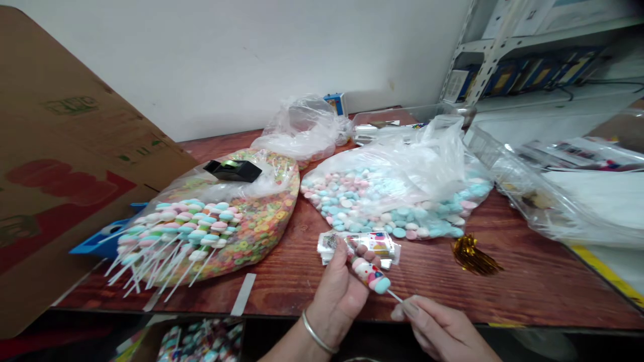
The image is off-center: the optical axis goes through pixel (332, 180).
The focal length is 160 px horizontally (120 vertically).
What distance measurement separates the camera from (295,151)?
49.1 cm

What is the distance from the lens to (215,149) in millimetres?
1035

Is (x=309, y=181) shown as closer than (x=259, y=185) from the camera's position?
No

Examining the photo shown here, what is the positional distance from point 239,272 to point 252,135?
3.454 feet

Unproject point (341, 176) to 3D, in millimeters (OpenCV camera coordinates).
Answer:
(28, -17, 481)

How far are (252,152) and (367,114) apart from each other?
0.615 m

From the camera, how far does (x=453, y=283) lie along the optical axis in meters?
0.281

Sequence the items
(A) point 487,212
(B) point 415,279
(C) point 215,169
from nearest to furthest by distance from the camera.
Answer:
(B) point 415,279 < (A) point 487,212 < (C) point 215,169

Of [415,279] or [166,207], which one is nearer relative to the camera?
[415,279]

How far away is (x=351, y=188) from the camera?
43.3cm

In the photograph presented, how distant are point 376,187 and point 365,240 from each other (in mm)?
161

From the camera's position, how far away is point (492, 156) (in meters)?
0.447

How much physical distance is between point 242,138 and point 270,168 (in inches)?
31.13

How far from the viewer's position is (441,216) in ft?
1.151

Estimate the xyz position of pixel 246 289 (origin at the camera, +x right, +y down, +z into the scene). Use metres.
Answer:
(-0.181, 0.307, 0.335)

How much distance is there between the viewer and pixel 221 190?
436 mm

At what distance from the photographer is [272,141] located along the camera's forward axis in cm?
49.1

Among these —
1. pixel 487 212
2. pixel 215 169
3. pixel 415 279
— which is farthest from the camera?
pixel 215 169

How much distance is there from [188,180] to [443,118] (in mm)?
835

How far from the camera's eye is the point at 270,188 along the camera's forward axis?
0.406m

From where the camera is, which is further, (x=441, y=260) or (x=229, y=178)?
(x=229, y=178)

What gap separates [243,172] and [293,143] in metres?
0.174

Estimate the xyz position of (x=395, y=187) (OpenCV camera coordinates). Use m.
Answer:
(0.152, 0.024, 0.378)
